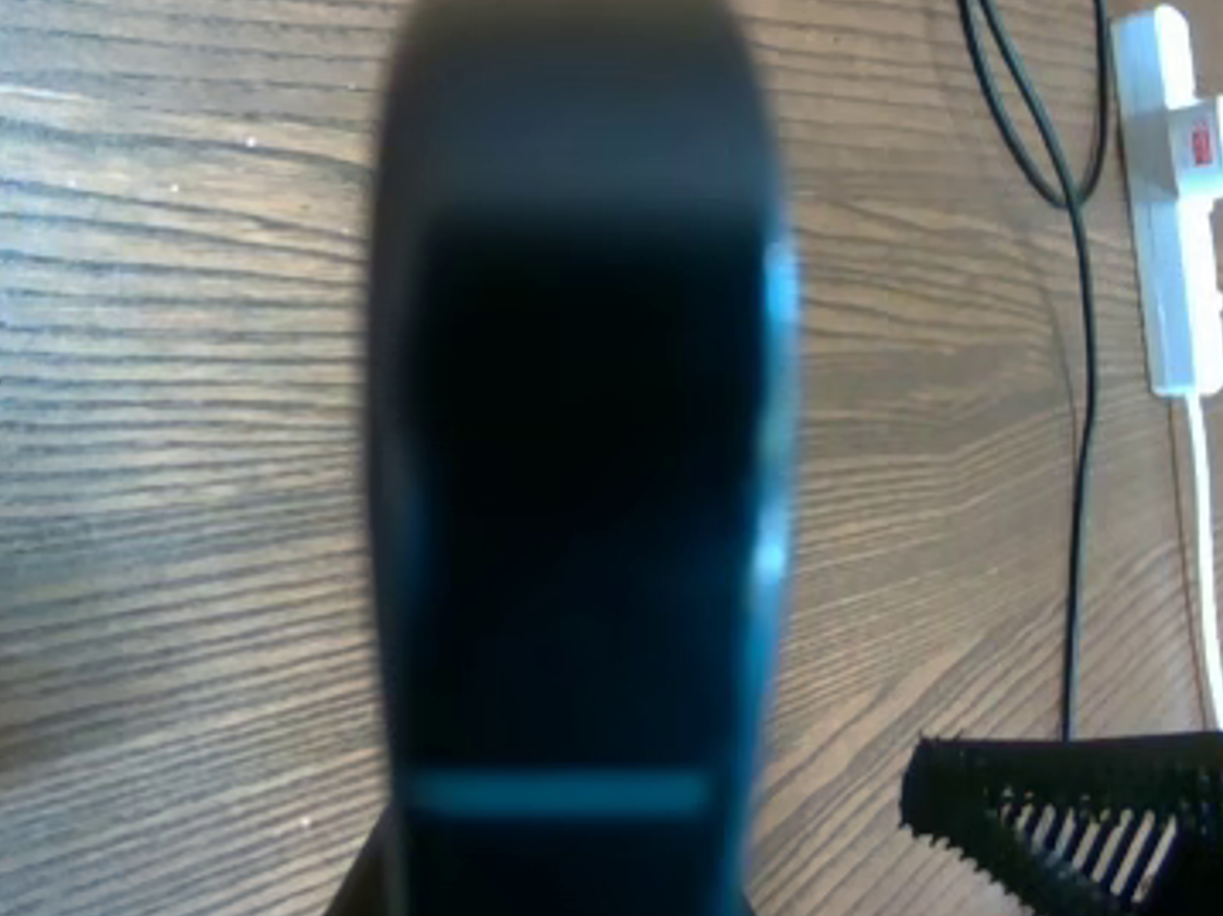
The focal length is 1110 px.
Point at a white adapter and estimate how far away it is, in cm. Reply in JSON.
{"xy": [1193, 141], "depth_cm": 55.9}
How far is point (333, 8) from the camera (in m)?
0.23
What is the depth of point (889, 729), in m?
0.37
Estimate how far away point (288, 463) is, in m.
0.21
